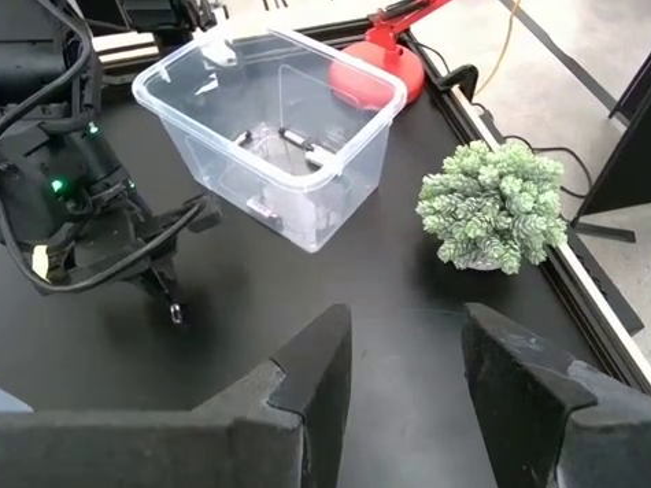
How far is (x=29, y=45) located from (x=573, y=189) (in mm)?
1799

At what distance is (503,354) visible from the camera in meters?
0.075

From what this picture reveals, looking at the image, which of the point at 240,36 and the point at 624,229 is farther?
the point at 624,229

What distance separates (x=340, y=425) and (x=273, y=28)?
547 millimetres

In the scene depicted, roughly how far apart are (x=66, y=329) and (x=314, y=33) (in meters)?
0.616

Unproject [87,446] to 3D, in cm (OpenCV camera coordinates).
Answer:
(-1.9, 1.6, 3.6)

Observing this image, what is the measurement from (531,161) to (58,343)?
526mm

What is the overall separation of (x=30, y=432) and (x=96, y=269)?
381 mm

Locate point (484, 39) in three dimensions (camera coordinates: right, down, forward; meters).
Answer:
(0.848, -1.091, 2.300)

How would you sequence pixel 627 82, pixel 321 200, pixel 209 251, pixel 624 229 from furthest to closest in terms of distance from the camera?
pixel 627 82, pixel 624 229, pixel 209 251, pixel 321 200

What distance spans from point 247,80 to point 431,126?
273 mm

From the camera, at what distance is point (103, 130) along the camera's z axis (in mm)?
678

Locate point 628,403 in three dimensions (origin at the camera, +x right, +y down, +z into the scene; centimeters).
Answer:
(4.1, 2.2, 5.7)

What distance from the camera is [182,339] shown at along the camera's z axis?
48.6cm

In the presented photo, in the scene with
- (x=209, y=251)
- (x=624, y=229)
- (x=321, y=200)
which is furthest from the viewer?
(x=624, y=229)

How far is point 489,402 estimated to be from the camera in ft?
0.272

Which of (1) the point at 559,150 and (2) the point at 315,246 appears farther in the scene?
(1) the point at 559,150

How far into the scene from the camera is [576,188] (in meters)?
1.687

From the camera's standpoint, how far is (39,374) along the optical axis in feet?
1.552

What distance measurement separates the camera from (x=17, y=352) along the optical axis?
0.488 metres

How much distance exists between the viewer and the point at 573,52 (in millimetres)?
2211

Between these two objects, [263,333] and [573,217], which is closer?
[263,333]

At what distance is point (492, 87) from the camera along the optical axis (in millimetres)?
2065
